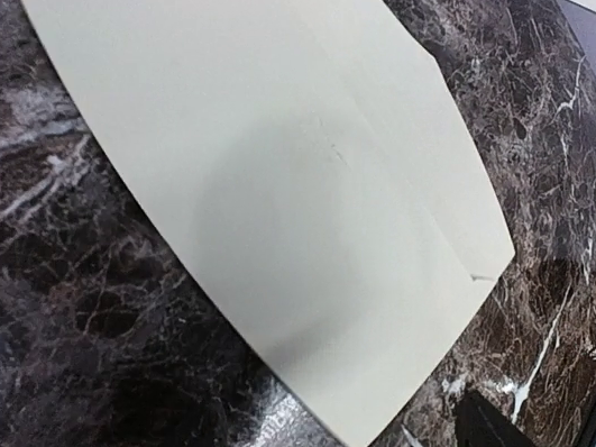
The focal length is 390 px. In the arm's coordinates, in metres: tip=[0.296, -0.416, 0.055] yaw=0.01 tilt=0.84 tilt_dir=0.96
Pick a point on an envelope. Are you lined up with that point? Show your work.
Envelope: at (284, 133)
Going straight down, the gripper lands at: (279, 386)
Error right in the image ≈ -0.001 m
Error up in the image ≈ 0.093 m
Image right, in the arm's axes = (cos(yaw), sin(yaw)) = (cos(0.01), sin(0.01)) = (1.000, 0.010)
Image up, in the arm's axes = (-sin(yaw), cos(yaw)) = (-0.010, 1.000)
Move = error right * image right + error up * image up = -0.001 * (1.000, 0.010) + 0.093 * (-0.010, 1.000) = (-0.002, 0.093) m
Target = tip + move = (0.296, -0.416) + (-0.002, 0.093) = (0.294, -0.323) m
Length of the move = sqrt((-0.002)^2 + 0.093^2) = 0.093 m
Lined up (within 0.02 m)? 0.093 >= 0.02, so no
